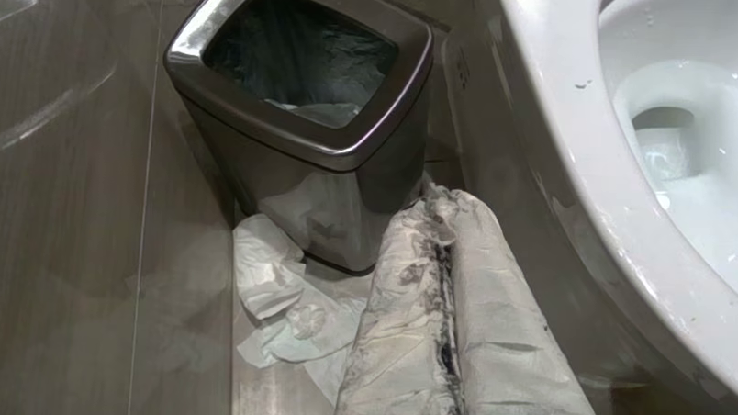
Question: Say how much deeper the surface at x=326, y=294 sits than the surface at x=84, y=163. [centimeters]
Answer: 31.3 centimetres.

Question: Say how much deeper the surface at x=285, y=218 sits than the surface at x=622, y=250. [centimeters]
Answer: 36.7 centimetres.

Question: Say how much deeper the surface at x=252, y=234 sits than the surface at x=512, y=70. [centimeters]
Answer: 34.9 centimetres.

Question: Can you estimate how far the surface at x=512, y=70 is from the surface at x=326, y=294? [centimeters]
Answer: 41.2 centimetres.

